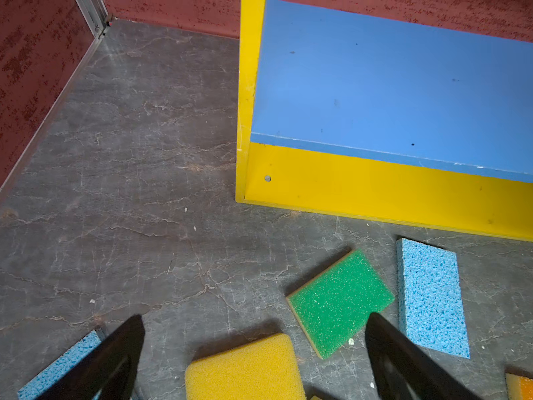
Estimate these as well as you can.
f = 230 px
- For 'the gripper does not have the bright green sponge seen at column 338, row 301 on its ___ side' to be inaccurate in the camera view, which word goes in the blank, left or right?
- right
- Which way would a fan aimed from the bright green sponge seen at column 338, row 301 at the yellow sponge seen at column 245, row 370 push the air, right or left as seen by the camera?
- left
- Scanning the photo bottom row first and moving up, which gets encountered later, the bright green sponge seen at column 338, row 301 or the yellow sponge seen at column 245, row 370?
- the bright green sponge
